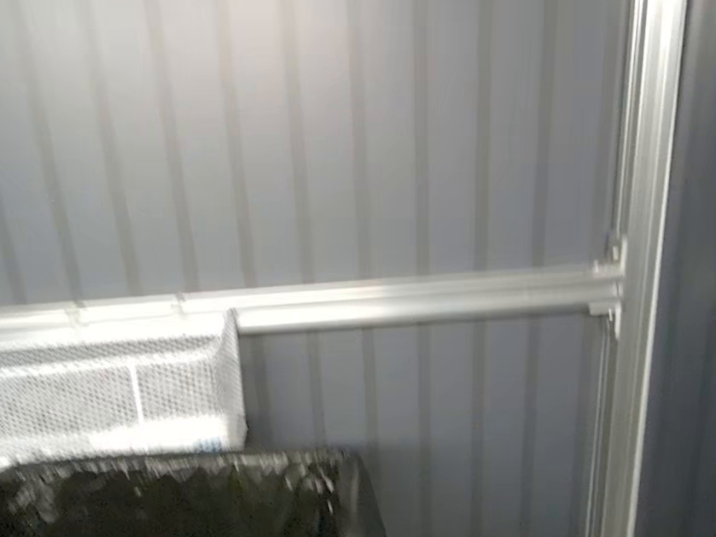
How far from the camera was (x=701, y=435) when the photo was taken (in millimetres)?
490

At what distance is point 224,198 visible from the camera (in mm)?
539

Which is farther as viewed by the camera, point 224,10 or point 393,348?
point 393,348

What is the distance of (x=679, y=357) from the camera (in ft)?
1.71

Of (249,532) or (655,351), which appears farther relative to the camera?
(655,351)

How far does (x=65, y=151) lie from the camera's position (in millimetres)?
518

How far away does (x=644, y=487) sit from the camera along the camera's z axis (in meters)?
0.58

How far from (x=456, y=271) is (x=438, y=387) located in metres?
0.12

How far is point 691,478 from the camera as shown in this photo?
1.651ft

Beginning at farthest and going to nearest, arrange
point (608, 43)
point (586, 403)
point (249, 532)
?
point (586, 403) > point (608, 43) > point (249, 532)

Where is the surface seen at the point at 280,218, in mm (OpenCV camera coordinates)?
(-76, -41, 547)

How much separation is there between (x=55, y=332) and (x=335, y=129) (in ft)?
1.05

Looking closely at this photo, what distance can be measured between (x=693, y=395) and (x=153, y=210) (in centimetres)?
50.7

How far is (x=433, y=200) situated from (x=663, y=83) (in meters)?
0.21

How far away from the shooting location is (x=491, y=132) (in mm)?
546

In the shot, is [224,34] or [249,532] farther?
[224,34]

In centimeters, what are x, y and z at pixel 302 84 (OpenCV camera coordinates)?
(-5.1, -14.9, 52.3)

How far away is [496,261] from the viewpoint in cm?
57.4

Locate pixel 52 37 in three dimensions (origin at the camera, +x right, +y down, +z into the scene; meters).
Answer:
(-0.262, -0.182, 0.497)

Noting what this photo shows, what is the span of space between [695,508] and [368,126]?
16.86 inches

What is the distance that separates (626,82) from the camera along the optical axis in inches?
21.30

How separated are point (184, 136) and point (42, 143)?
128 millimetres

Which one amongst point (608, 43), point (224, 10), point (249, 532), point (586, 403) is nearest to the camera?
point (249, 532)
